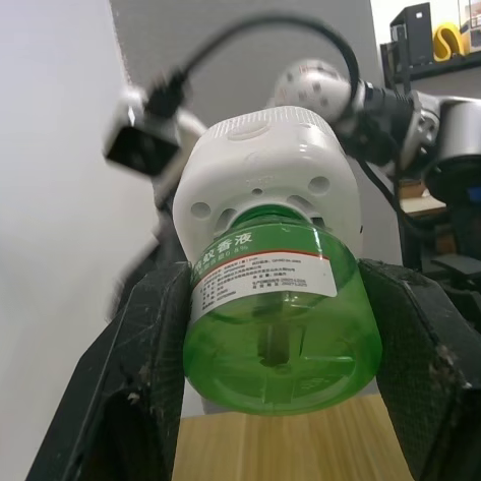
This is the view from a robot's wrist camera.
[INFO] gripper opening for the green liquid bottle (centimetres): 3.4
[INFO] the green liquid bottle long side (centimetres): 4.8
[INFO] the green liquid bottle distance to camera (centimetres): 7.8
